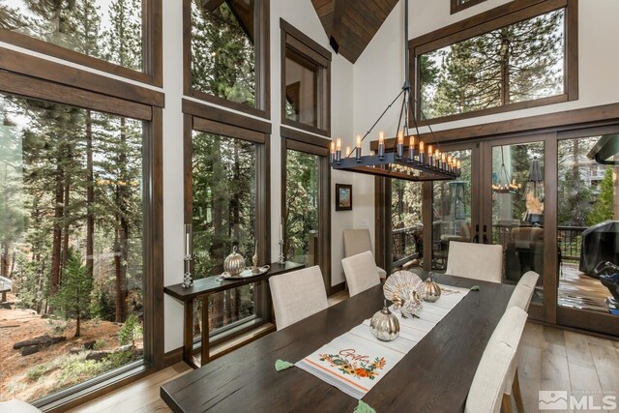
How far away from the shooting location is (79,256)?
7.38 feet

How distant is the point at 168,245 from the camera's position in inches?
105

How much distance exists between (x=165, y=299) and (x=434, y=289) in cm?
235

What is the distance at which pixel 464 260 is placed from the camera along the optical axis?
3.28m

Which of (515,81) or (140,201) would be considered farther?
(515,81)

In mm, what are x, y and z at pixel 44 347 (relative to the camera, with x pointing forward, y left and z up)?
(2105, 1940, -1036)

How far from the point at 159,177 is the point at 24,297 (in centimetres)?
125

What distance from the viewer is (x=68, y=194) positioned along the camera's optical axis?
220cm

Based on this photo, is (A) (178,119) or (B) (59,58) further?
(A) (178,119)

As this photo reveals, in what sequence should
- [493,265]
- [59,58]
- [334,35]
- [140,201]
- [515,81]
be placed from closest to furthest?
[59,58], [140,201], [493,265], [515,81], [334,35]

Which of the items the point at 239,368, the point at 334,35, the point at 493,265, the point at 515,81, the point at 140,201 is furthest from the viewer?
the point at 334,35

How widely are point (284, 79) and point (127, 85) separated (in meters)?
2.05

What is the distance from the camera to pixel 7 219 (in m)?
1.94

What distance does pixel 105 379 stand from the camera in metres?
2.32

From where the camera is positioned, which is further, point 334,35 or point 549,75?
point 334,35

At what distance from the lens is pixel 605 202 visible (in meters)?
3.28

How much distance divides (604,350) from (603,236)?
1.25 metres

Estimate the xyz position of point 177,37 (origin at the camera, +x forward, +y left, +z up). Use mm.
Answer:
(2748, 1264, 1620)

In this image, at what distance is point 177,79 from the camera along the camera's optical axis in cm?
274

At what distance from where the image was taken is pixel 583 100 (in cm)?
324

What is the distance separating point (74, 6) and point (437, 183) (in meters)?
4.52

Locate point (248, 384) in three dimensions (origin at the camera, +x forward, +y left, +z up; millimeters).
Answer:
(1194, 256, -741)

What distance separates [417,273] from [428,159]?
1445mm
